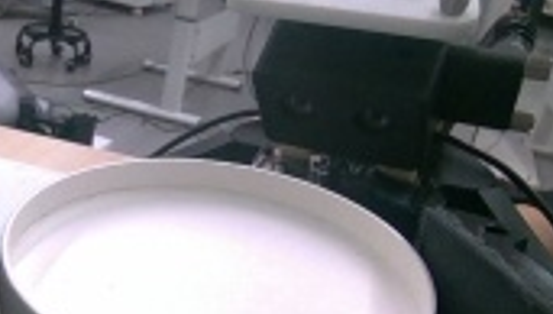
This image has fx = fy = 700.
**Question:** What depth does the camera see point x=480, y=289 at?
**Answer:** 9.4 centimeters.

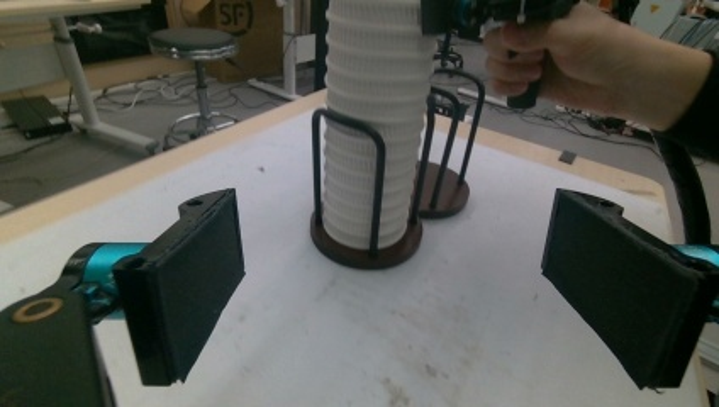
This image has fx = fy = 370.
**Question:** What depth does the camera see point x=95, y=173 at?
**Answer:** 149.9 centimeters.

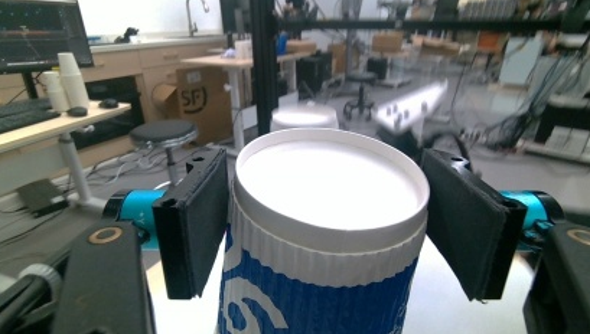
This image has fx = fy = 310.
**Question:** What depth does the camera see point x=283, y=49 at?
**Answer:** 250.8 centimeters.

